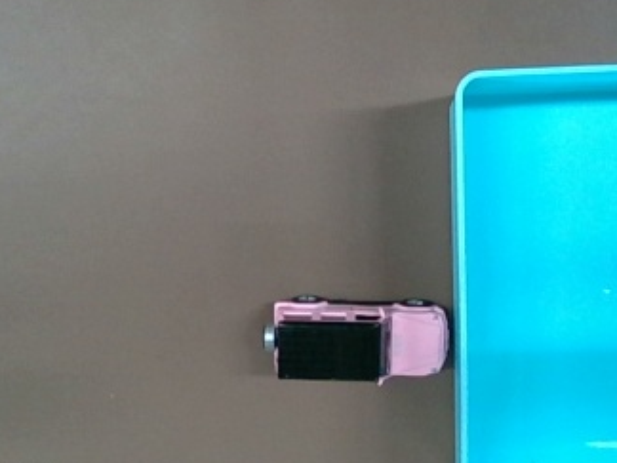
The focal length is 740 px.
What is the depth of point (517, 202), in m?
0.535
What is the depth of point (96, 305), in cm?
55.7
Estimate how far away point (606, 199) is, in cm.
53.2
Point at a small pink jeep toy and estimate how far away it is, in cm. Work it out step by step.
Location: (322, 340)
Edge pixels: (354, 381), (357, 301)
Apparent span = sqrt((357 - 354)^2 + (381 - 301)^2) = 80 px
Real span ≈ 5.6 cm
Distance = focal length * real span / apparent span = 740 * 5.6 / 80 = 51.8 cm
